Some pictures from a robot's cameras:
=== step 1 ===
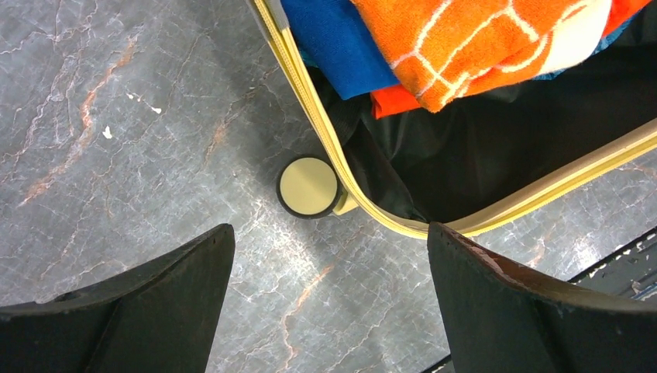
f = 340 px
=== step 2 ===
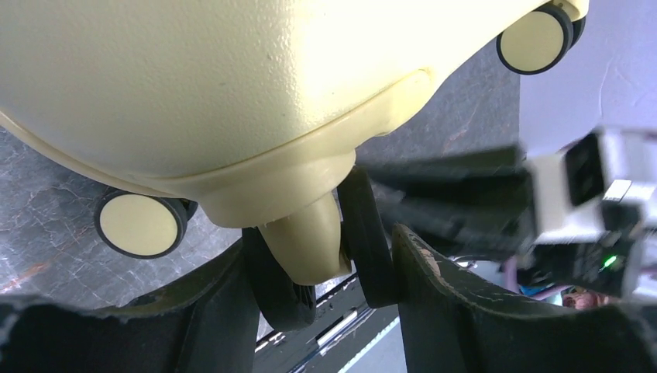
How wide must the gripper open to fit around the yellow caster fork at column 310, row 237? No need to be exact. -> approx. 2 centimeters
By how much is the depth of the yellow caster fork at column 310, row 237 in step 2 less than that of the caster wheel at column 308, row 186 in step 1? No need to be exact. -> 17 centimeters
